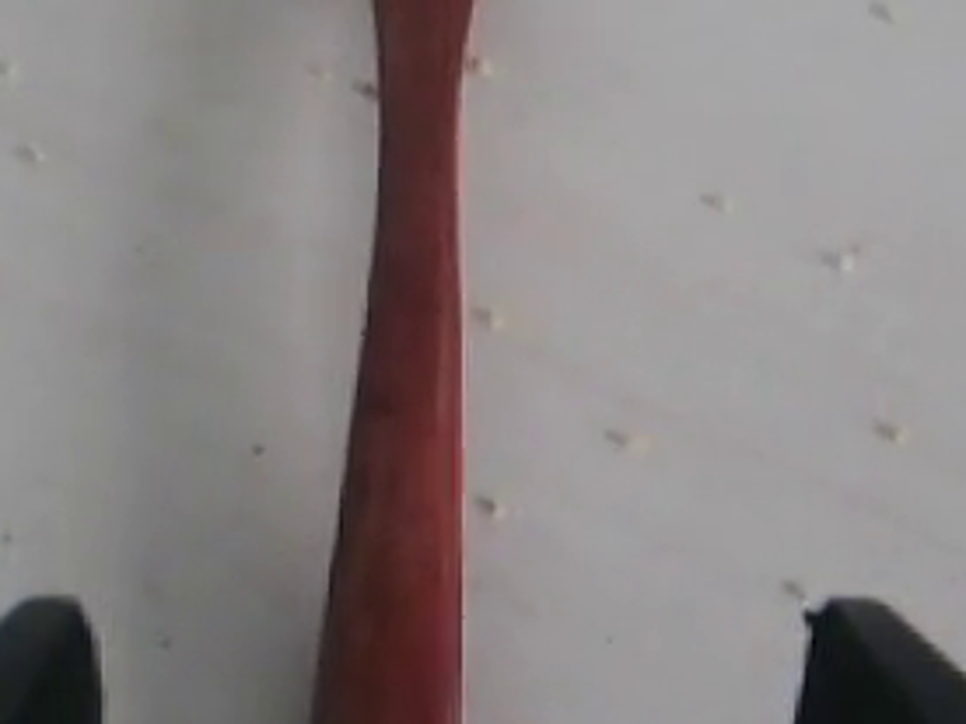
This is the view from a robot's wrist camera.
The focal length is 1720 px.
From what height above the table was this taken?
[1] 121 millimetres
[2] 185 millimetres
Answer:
[2]
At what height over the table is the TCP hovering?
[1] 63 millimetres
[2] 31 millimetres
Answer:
[1]
